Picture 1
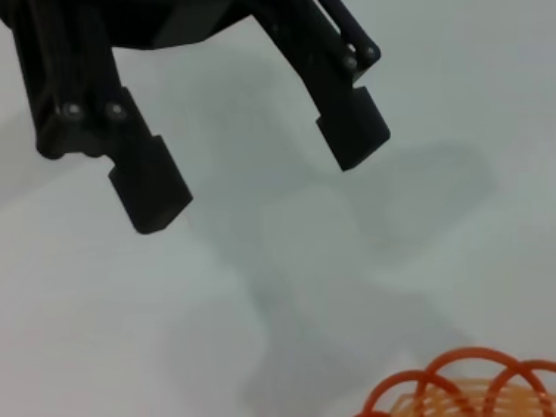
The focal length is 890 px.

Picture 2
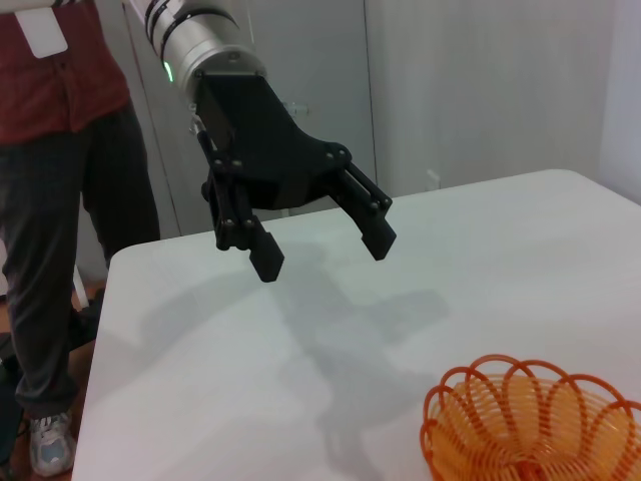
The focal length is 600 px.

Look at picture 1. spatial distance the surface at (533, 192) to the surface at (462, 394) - 0.18 m
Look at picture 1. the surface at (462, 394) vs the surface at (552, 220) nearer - the surface at (462, 394)
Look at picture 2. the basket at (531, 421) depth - 0.37 m
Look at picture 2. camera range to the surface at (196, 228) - 2.22 m
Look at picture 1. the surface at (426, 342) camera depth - 0.38 m
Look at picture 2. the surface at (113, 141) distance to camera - 1.32 m
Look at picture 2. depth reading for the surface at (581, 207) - 0.71 m
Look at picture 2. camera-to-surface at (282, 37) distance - 2.03 m
